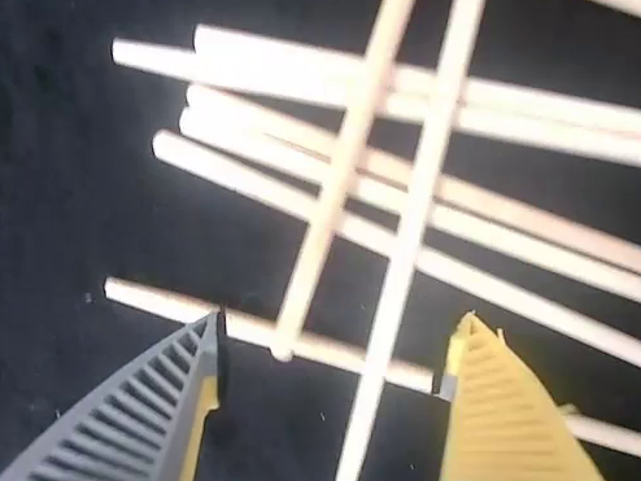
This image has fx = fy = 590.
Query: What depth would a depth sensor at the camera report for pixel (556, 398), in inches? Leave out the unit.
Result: 6.2
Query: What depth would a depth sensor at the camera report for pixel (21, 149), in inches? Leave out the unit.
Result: 5.4
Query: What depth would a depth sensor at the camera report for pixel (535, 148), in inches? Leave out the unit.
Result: 5.5
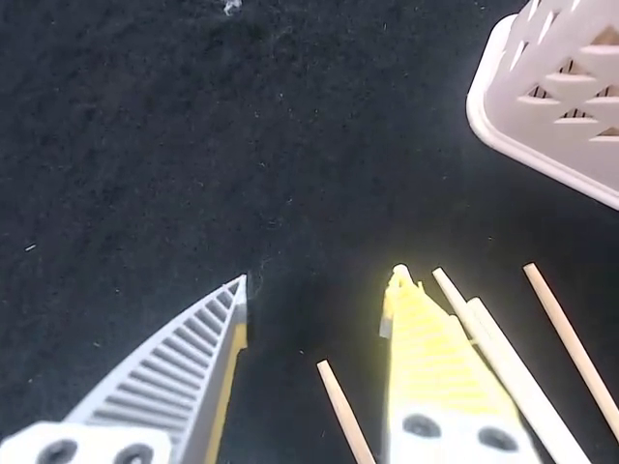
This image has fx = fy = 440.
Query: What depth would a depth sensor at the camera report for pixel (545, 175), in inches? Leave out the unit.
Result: 7.5
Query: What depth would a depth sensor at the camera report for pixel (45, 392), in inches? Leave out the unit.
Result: 5.7
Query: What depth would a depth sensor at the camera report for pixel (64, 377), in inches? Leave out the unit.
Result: 5.8
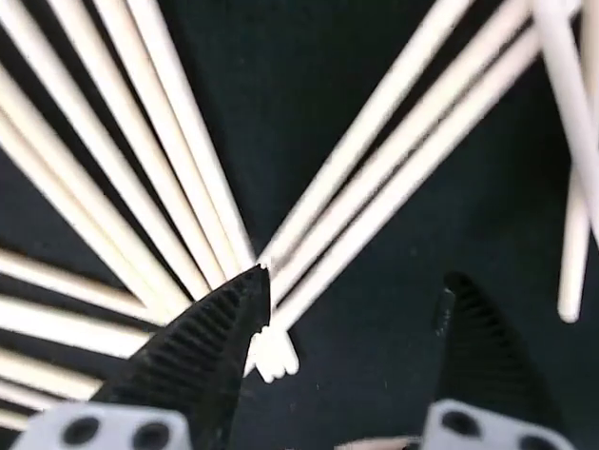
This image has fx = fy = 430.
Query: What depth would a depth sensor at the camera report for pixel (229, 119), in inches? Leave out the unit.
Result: 4.4
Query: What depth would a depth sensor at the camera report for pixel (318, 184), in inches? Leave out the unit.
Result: 4.8
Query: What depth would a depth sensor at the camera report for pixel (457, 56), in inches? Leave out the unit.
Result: 4.0
